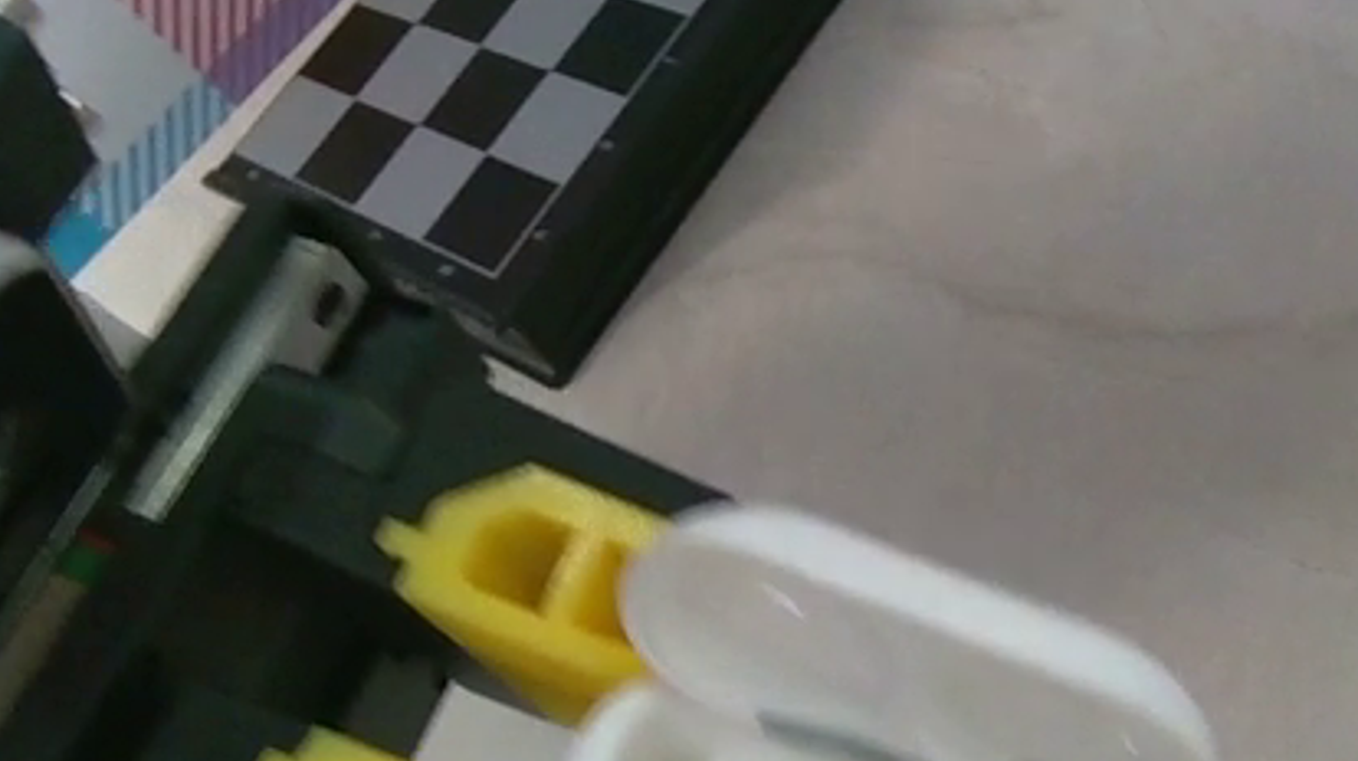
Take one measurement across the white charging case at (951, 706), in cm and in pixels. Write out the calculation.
Physical size ≈ 5.9 cm
Opposite edges: (618, 692), (1201, 718)
Size in the image = √((1201 − 618)² + (718 − 692)²) = 584 px
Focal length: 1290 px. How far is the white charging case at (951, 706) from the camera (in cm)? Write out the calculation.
Depth = focal length × physical size / size in the image = 1290 × 5.9 / 584 = 13.0 cm
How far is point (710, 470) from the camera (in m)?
0.427
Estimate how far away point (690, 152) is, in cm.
47.0
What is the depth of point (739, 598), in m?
0.124
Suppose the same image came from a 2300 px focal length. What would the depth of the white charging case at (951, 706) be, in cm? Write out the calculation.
Depth = focal length × physical size / size in the image = 2300 × 5.9 / 584 = 23.2 cm
